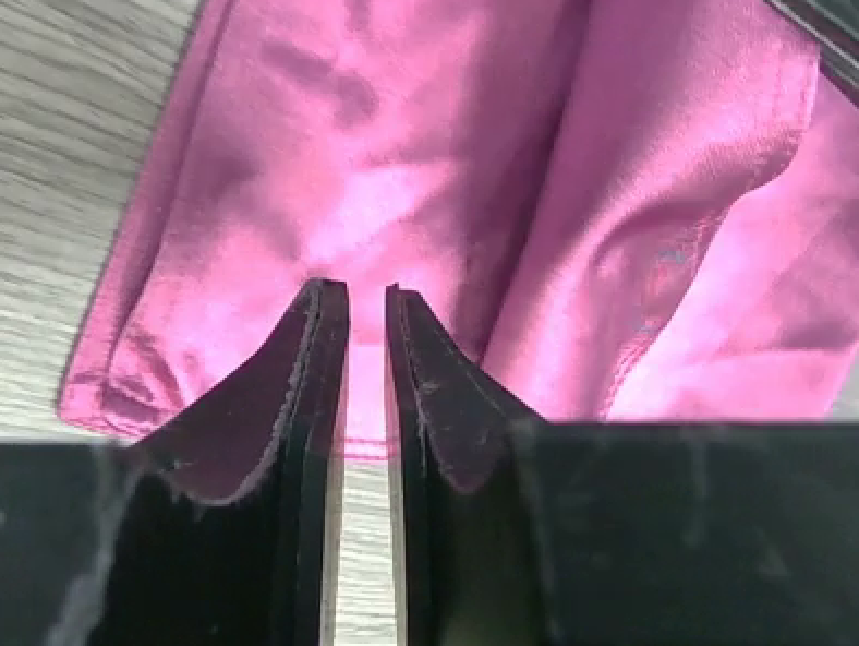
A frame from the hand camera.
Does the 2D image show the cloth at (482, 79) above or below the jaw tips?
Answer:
above
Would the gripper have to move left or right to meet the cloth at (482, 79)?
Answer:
right
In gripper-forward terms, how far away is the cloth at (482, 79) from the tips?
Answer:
59 millimetres
